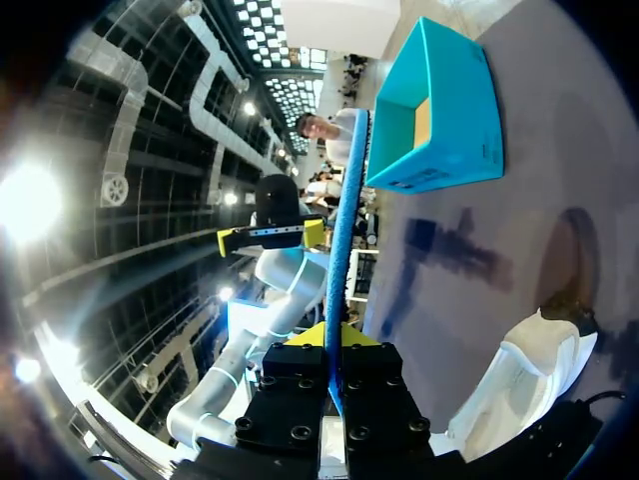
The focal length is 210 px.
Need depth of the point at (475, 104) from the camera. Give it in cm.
Around 20.2 cm.
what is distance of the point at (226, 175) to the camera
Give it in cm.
About 569.2 cm from the camera.
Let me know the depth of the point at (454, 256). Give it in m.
Close to 0.343 m.
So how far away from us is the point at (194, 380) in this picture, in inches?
The point at (194, 380) sits about 173.0 in away.
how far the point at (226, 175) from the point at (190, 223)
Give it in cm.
197.0 cm
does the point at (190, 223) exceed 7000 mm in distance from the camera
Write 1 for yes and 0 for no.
0
